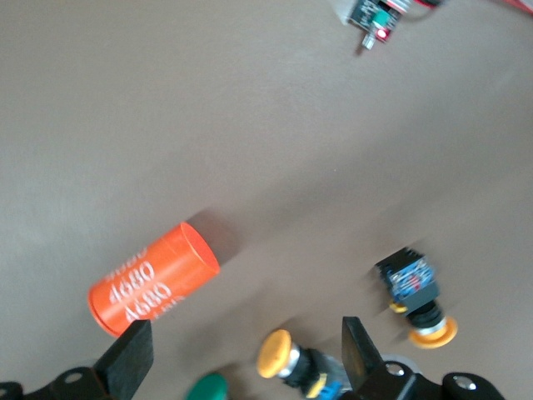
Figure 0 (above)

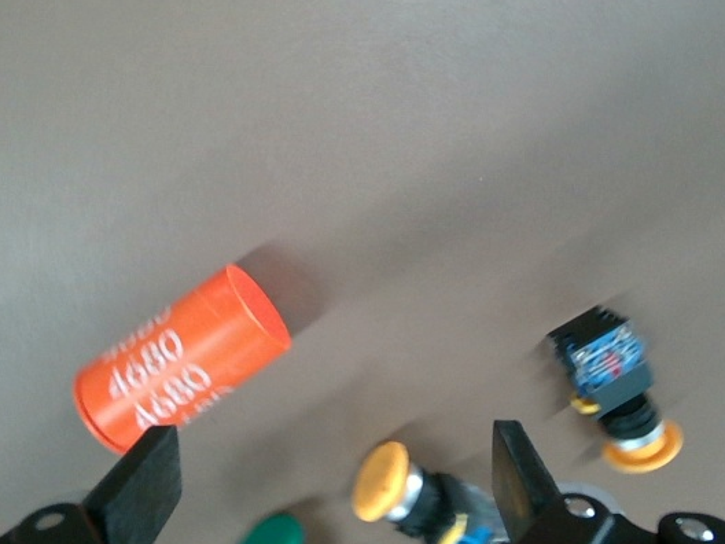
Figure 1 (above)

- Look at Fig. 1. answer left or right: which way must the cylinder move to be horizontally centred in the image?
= right
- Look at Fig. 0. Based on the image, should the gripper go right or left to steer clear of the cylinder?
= right
